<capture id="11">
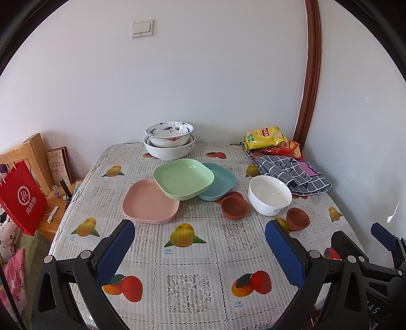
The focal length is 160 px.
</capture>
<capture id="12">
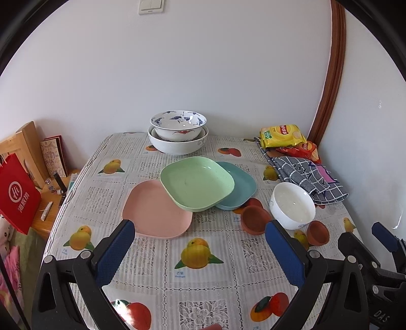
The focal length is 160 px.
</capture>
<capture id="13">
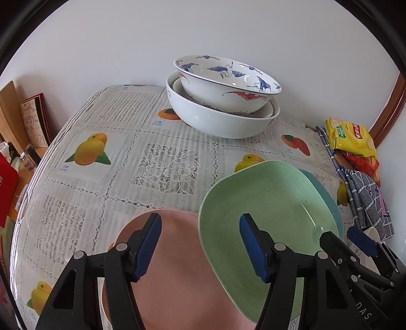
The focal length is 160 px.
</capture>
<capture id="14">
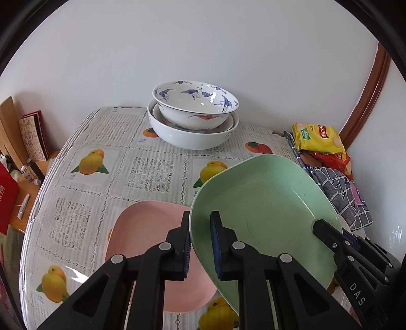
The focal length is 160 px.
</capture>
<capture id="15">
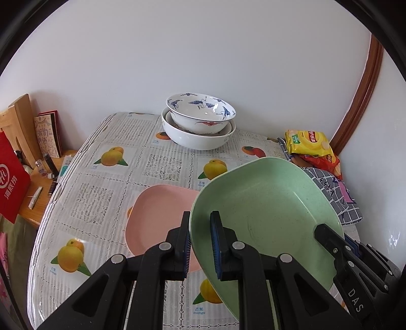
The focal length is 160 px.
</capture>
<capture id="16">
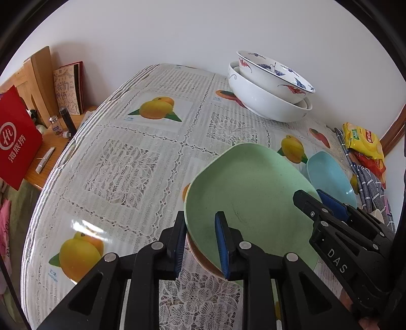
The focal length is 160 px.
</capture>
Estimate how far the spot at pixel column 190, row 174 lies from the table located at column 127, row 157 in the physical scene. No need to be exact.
8 cm
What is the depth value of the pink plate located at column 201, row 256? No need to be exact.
11 cm
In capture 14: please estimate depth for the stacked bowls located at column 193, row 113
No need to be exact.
24 cm
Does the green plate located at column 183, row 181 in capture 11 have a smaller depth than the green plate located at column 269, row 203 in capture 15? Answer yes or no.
no
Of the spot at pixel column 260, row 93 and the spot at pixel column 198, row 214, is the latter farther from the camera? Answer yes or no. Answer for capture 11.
no
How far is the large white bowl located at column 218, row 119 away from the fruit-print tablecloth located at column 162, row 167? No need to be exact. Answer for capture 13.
9 cm
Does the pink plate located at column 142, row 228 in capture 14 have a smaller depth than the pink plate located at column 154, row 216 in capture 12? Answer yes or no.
yes
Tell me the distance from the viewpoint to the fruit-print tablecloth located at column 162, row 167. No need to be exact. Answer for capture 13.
20 cm
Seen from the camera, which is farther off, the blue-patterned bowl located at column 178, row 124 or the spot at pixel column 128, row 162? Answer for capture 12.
the blue-patterned bowl located at column 178, row 124
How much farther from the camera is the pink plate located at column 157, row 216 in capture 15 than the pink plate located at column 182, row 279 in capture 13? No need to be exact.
13 cm
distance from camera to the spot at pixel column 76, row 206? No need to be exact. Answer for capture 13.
14 cm
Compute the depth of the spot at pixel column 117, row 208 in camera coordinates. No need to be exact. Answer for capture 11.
36 cm
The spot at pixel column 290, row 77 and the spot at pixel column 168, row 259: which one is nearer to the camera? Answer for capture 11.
the spot at pixel column 168, row 259
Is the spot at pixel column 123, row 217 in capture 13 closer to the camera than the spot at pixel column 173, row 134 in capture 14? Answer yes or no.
yes
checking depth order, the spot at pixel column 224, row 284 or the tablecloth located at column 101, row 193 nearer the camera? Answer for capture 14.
the spot at pixel column 224, row 284
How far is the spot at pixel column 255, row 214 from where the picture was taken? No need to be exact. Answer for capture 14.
14 cm
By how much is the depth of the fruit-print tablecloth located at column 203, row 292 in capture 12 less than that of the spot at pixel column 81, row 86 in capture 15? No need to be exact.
16 cm
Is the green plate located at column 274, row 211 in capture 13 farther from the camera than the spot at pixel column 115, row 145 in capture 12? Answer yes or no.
no
